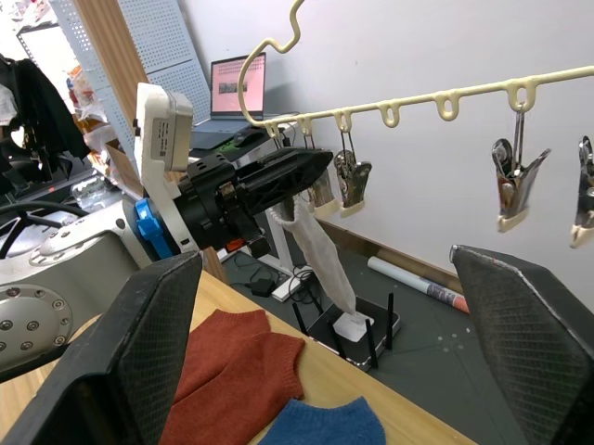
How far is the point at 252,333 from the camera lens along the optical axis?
41.9 centimetres

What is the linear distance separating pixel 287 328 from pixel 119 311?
371 mm

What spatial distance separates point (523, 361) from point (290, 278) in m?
1.40

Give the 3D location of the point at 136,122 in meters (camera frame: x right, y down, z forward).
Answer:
(-0.094, -0.056, 0.210)

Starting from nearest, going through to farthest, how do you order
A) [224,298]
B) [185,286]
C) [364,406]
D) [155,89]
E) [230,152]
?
1. [185,286]
2. [155,89]
3. [364,406]
4. [224,298]
5. [230,152]

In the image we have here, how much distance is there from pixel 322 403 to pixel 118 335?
31.3 centimetres

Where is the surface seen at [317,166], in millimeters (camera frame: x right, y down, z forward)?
(13, -35, 242)

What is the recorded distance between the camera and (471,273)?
0.10 metres

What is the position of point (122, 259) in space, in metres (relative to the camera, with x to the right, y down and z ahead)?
(-0.110, 0.025, 0.225)

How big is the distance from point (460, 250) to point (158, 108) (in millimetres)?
162

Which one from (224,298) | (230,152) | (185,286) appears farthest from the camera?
(230,152)

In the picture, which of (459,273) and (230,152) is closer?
(459,273)

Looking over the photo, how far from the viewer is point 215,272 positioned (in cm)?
60.5

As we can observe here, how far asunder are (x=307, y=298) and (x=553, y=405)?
130.9 cm

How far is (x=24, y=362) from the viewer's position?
202 mm

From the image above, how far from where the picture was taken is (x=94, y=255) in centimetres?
21.0

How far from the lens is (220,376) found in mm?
375

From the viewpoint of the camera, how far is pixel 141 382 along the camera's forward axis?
0.214 feet

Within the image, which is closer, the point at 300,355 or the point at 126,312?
the point at 126,312

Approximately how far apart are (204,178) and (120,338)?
17.9 cm

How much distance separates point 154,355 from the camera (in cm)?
7.1

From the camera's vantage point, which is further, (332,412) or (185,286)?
(332,412)

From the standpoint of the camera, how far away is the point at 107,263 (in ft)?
0.71
